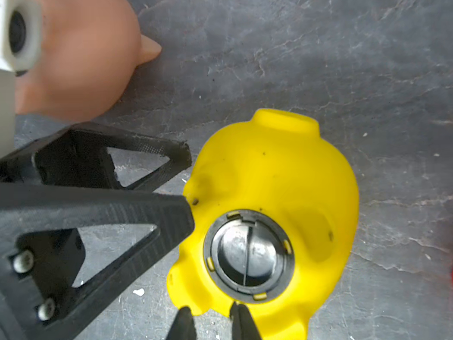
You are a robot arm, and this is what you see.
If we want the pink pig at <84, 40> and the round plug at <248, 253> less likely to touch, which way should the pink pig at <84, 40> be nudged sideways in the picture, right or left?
Left
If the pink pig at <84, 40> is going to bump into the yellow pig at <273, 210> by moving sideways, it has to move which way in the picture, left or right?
Right
